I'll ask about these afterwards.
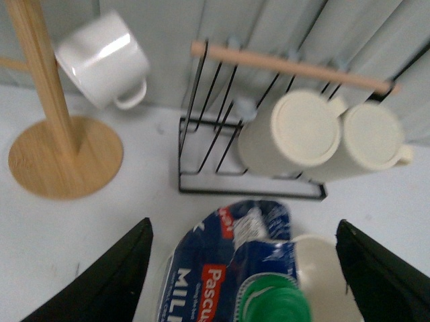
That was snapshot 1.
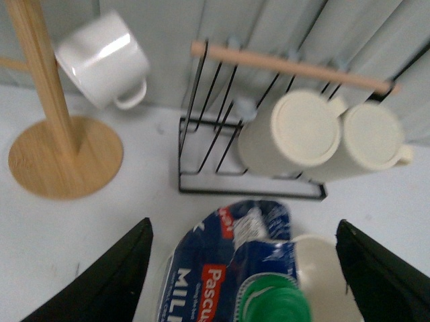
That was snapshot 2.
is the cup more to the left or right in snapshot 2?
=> left
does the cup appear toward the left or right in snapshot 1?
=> left
